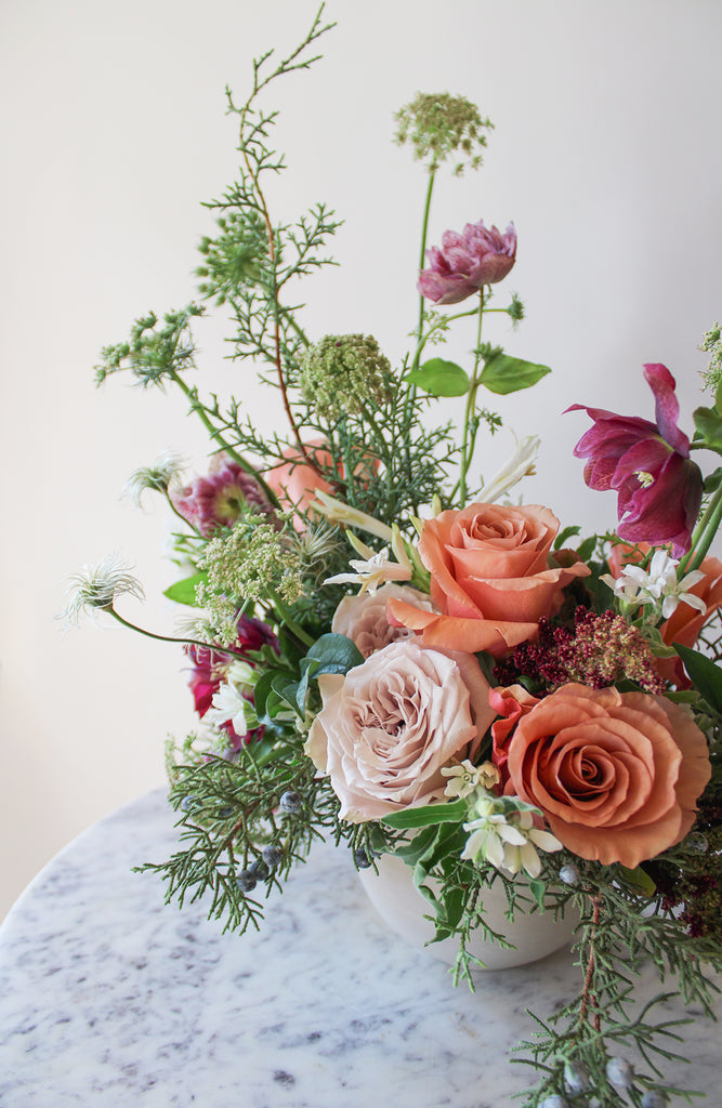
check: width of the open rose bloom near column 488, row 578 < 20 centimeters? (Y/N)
Y

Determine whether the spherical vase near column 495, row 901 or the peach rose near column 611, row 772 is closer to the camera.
peach rose

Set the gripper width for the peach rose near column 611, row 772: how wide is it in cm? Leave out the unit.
8.9

